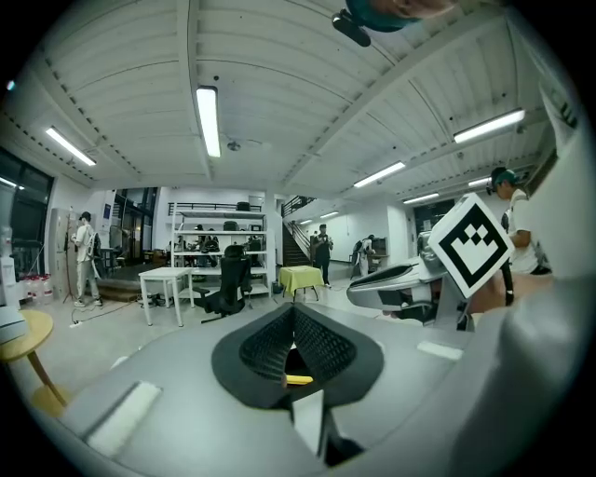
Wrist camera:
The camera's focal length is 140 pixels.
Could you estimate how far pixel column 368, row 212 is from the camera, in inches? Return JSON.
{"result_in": 194.9}
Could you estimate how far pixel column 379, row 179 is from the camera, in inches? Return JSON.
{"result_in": 121.2}
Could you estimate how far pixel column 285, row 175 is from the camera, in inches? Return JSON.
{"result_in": 136.9}
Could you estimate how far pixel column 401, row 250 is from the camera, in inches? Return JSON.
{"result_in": 178.6}
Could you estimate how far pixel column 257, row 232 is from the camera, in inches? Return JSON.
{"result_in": 118.9}
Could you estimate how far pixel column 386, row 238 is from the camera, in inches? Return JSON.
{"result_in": 170.1}
